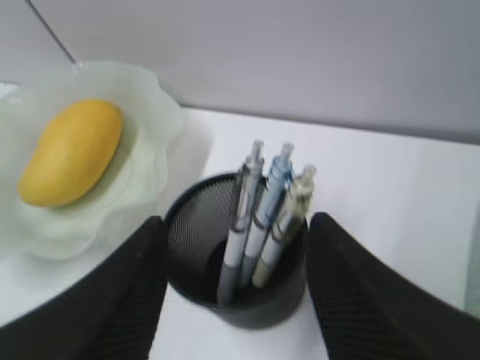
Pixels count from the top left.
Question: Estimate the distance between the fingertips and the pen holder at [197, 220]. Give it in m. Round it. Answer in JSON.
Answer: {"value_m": 0.13}

